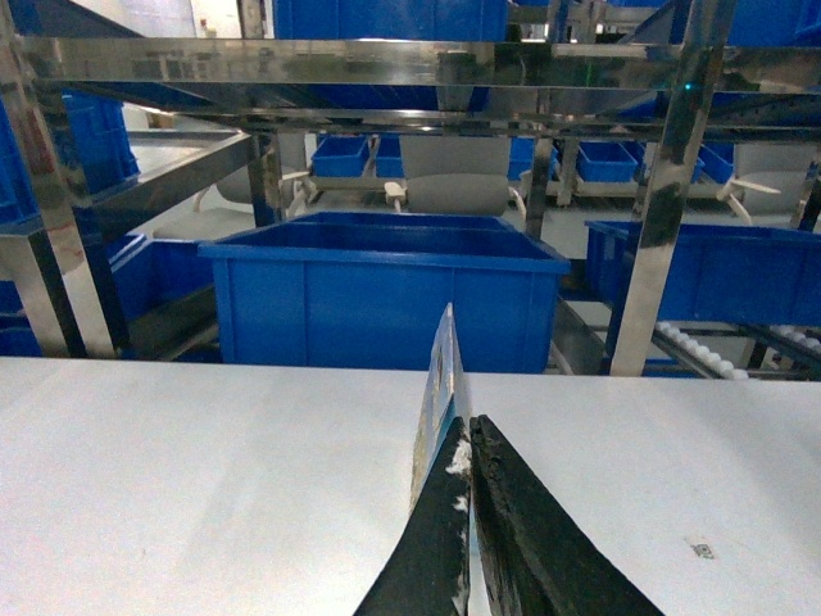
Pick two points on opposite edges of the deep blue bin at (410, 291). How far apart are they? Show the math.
Real size ≈ 43.0 cm
Edges: (217, 286), (556, 296)
Apparent size = √((556 − 217)² + (296 − 286)²) = 339 px
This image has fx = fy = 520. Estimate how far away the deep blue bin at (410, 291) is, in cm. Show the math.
Depth = focal length × real size / apparent size = 520 × 43.0 / 339 = 66.0 cm
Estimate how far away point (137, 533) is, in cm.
40.0
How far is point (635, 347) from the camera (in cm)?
59.2
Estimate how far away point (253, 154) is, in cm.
117.0
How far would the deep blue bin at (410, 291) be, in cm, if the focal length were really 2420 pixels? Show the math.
Depth = focal length × real size / apparent size = 2420 × 43.0 / 339 = 307.0 cm
